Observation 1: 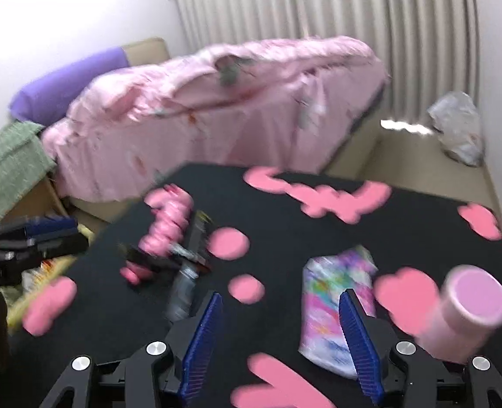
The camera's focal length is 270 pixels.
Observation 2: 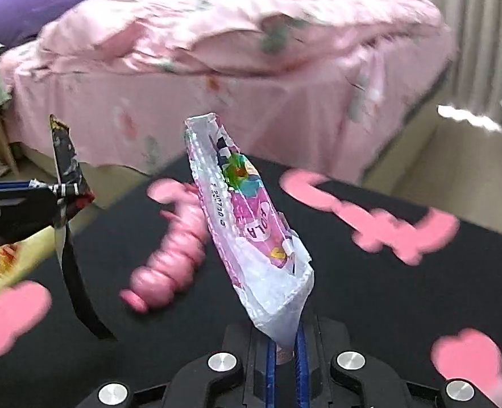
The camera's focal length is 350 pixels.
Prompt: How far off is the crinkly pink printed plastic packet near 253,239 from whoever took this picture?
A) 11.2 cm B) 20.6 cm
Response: A)

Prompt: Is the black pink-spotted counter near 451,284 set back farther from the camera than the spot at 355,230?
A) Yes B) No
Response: B)

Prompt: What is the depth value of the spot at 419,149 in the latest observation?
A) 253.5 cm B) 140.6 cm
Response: B)

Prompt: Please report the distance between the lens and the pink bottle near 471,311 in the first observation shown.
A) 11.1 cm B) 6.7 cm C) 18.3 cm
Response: A)

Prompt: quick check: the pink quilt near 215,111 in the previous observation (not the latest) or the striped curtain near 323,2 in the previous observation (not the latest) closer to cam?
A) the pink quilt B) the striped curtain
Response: A)

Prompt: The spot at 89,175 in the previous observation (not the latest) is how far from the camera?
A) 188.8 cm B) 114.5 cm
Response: B)

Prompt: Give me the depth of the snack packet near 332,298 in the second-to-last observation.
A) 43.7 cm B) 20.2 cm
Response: B)

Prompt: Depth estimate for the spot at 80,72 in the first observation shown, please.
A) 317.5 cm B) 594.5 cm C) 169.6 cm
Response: C)

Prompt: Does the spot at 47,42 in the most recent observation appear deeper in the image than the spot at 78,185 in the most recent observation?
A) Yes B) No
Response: A)

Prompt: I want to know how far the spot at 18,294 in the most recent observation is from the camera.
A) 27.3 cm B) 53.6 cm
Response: A)

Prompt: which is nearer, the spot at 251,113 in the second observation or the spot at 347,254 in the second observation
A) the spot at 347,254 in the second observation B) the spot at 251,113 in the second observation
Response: A)

